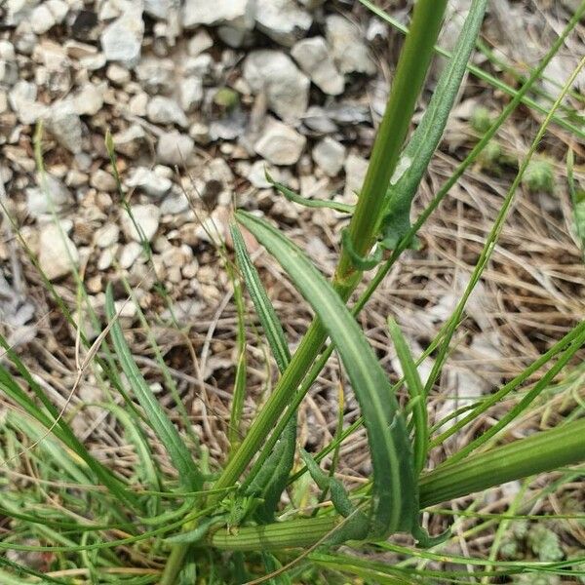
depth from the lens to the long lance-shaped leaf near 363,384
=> Looks like 8.4 inches.
